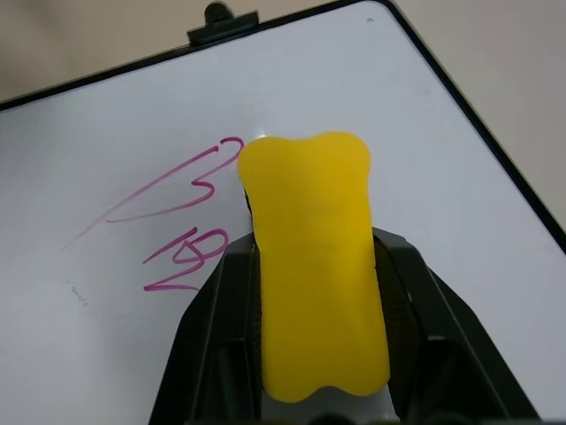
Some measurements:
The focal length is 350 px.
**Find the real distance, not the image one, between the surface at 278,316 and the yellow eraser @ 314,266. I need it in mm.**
around 14 millimetres

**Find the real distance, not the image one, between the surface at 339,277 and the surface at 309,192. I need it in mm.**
around 23 millimetres

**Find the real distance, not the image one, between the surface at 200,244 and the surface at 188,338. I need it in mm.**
around 54 millimetres

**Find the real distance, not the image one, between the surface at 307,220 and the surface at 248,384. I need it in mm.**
around 40 millimetres

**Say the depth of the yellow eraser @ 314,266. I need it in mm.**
around 82 millimetres

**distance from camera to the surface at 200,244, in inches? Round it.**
around 4 inches

